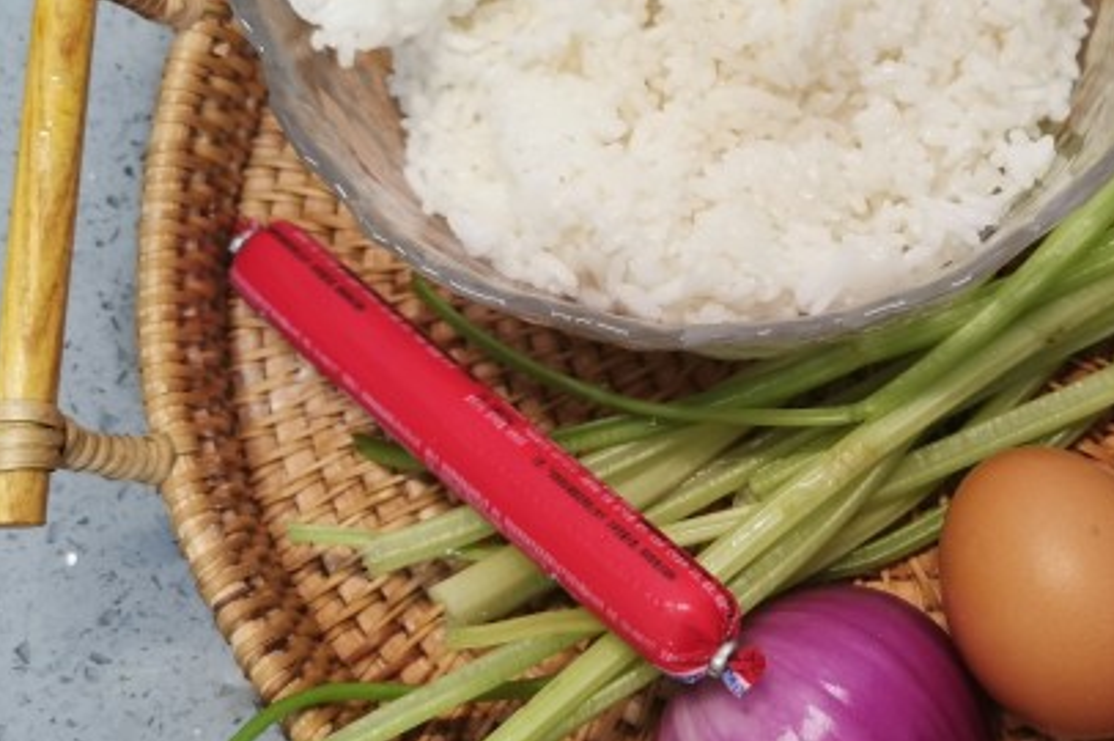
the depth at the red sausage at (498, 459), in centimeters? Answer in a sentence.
Looking through the camera, the red sausage at (498, 459) is about 43.8 cm away.

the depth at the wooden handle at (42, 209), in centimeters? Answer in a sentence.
Looking through the camera, the wooden handle at (42, 209) is about 42.9 cm away.

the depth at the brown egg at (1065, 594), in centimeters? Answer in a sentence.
Looking through the camera, the brown egg at (1065, 594) is about 42.6 cm away.

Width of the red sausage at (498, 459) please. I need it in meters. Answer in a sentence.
To fit around the red sausage at (498, 459), the fingers should spread 0.019 m.

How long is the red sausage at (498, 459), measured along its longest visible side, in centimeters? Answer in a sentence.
Judging from the image, the red sausage at (498, 459) is about 12.9 cm long.

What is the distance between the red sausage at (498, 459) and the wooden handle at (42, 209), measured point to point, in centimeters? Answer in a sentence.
The distance of the red sausage at (498, 459) from the wooden handle at (42, 209) is about 9.7 cm.

